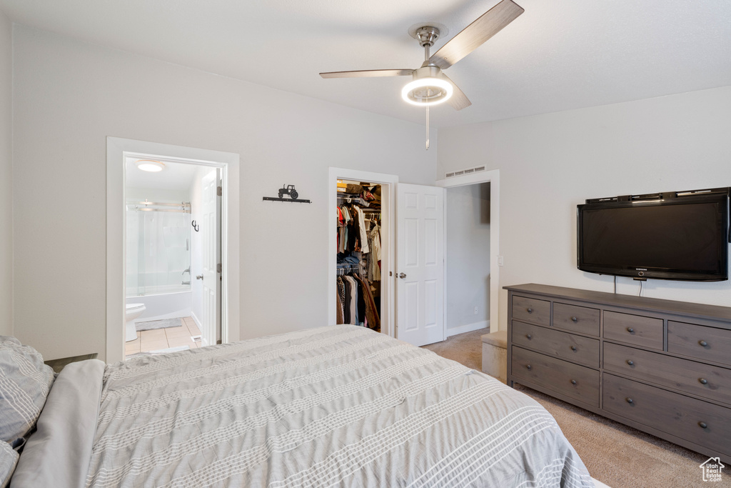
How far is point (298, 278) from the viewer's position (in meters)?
3.20

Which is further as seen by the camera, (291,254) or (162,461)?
(291,254)

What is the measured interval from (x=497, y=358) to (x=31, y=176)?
383 centimetres

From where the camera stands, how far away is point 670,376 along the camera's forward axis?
80.5 inches

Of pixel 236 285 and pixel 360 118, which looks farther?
pixel 360 118

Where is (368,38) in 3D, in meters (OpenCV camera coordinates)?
(0.02, -1.29, 2.09)

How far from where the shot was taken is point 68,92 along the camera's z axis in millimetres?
2236

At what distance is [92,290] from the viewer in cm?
233

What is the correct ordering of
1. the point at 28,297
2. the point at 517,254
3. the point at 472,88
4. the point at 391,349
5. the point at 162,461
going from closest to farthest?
the point at 162,461
the point at 391,349
the point at 28,297
the point at 472,88
the point at 517,254

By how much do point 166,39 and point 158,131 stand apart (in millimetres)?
649

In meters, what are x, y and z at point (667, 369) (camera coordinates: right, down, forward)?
(1.87, 0.77, 2.05)

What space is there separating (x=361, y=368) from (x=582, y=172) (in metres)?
2.67

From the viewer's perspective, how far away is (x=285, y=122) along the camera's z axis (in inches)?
122

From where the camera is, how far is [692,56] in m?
2.02

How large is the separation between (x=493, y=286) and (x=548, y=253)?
701mm

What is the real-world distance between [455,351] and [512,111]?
2586mm

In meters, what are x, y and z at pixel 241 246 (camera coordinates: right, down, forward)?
(-1.07, 0.02, 2.88)

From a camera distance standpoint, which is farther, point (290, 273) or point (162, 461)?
point (290, 273)

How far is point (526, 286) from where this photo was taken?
302 centimetres

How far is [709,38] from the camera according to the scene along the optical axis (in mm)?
1852

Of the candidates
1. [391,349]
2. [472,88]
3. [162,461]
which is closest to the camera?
[162,461]

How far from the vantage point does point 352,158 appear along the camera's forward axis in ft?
11.6

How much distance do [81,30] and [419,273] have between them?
137 inches
